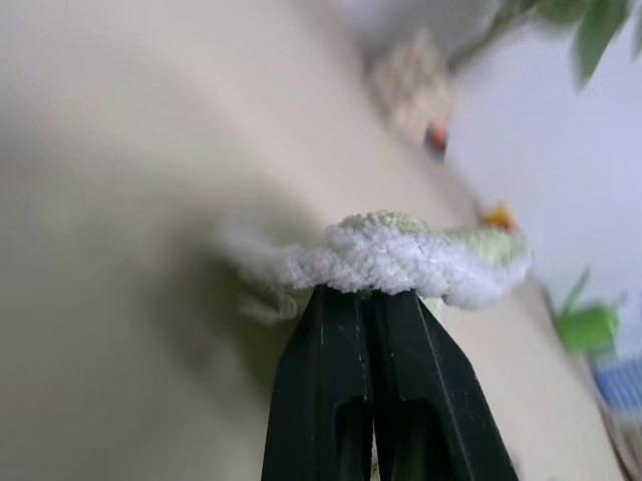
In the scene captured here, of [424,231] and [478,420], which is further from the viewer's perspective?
[424,231]

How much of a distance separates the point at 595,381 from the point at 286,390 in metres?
0.895

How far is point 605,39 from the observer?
1.272 feet

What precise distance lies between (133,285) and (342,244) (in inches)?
2.65

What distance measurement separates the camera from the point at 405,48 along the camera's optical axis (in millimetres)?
436

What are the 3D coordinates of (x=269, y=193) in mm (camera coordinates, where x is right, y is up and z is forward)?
(-24, 23, 187)

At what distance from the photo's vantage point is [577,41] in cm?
37.3

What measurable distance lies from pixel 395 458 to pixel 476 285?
0.143ft

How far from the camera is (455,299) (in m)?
0.088

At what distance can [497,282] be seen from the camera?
9.7cm

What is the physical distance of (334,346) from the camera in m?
0.065

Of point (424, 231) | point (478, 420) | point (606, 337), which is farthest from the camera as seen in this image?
point (606, 337)

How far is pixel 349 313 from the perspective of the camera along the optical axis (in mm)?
69

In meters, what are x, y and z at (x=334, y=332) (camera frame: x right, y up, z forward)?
(0.002, -0.015, 0.066)

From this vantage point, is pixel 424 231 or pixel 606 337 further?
pixel 606 337

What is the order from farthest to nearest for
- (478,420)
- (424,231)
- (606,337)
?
(606,337) → (424,231) → (478,420)

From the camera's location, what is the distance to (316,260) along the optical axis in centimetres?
7.6

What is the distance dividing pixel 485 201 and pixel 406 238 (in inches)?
25.37

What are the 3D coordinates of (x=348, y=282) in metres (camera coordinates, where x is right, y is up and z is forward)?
(0.005, -0.007, 0.072)

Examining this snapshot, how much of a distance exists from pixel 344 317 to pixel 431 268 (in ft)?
0.071

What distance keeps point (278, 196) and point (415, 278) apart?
0.126m

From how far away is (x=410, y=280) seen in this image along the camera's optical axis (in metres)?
0.075
